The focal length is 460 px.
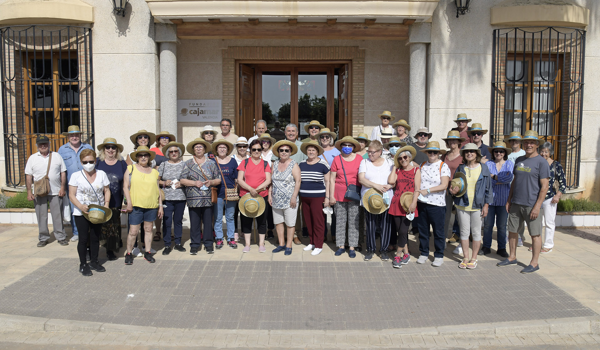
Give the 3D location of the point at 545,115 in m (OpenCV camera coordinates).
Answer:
(5.59, -1.36, 10.49)

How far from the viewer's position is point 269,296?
17.4ft

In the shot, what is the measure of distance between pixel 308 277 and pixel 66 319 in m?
2.77

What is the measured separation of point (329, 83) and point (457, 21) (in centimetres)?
330

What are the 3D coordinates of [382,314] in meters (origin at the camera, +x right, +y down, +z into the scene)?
(0.86, 1.47, 4.84)

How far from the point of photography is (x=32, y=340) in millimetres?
4414

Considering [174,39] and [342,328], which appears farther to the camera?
[174,39]

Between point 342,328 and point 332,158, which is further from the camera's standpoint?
point 332,158

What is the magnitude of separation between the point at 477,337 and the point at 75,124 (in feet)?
31.0

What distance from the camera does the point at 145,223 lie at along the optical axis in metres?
6.44

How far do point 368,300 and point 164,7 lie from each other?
6.92 metres

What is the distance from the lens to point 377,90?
10594 millimetres

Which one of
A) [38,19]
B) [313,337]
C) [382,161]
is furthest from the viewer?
[38,19]

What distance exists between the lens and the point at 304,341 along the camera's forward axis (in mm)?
4348

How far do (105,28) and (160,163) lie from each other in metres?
4.08

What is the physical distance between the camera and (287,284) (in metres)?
5.66

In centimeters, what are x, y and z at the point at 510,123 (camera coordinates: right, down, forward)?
(466, -114, 1020)

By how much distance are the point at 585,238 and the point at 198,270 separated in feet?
21.9

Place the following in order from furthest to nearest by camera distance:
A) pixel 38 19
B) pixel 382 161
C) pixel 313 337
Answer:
pixel 38 19 > pixel 382 161 > pixel 313 337

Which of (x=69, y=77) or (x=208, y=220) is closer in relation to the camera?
(x=208, y=220)

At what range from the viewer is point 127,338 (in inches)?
173

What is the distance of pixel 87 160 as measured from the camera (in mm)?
5867

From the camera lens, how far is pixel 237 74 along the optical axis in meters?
10.8
